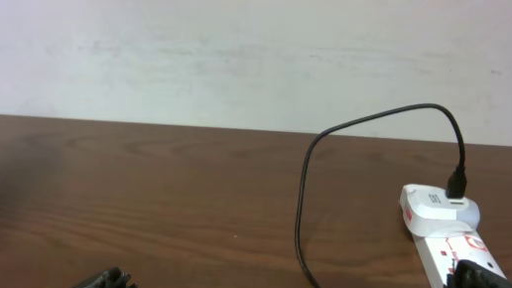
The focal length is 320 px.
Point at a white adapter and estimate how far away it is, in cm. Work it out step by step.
Pixel: (442, 218)
Opposite edges: (423, 265), (482, 241)
Span in the image = sqrt((482 - 423)^2 + (265 - 241)^2) = 64 px
True span ≈ 6.8 cm
Distance from the camera = focal length * true span / span in the image = 320 * 6.8 / 64 = 34.0 cm
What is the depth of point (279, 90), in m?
0.581
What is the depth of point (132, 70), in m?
0.595
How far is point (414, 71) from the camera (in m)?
0.540
